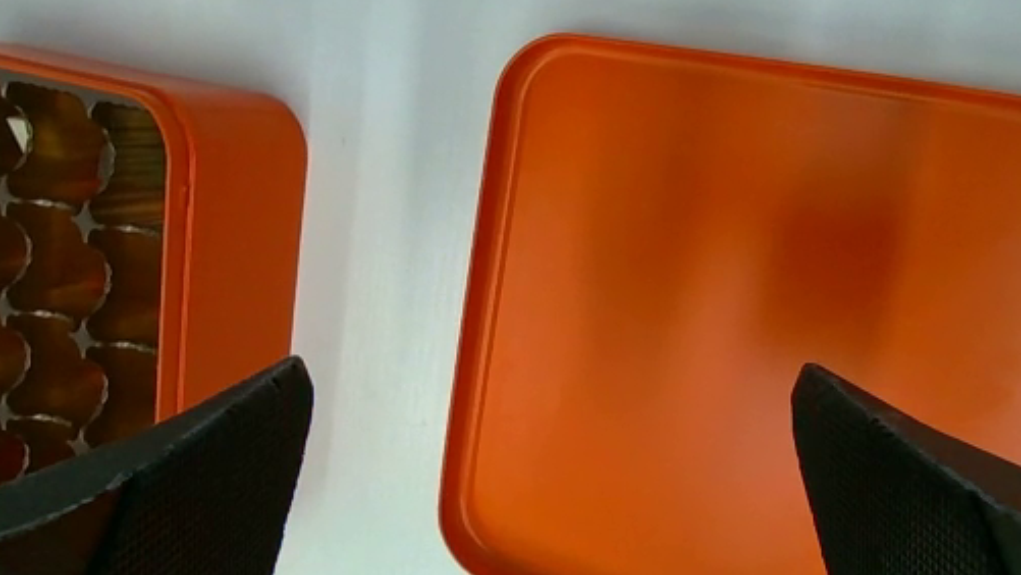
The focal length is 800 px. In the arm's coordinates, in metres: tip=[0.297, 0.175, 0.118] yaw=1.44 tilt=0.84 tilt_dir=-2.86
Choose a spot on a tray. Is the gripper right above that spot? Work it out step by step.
Tray: pixel (708, 223)
Where the gripper would land: (692, 305)
Offset right in the image ≈ 0.005 m
Offset up in the image ≈ 0.025 m
Image right, in the arm's axes = (cos(yaw), sin(yaw)) = (cos(1.44), sin(1.44)) = (0.130, 0.991)
Image up, in the arm's axes = (-sin(yaw), cos(yaw)) = (-0.991, 0.130)
Move = offset right × image right + offset up × image up = 0.005 × (0.130, 0.991) + 0.025 × (-0.991, 0.130) = (-0.024, 0.008) m
New position = tip + move = (0.297, 0.175) + (-0.024, 0.008) = (0.273, 0.183) m
Distance to move = √((-0.024)² + 0.008²) = 0.025 m
Lined up (within 0.02 m)? 0.025 ≥ 0.02, so no
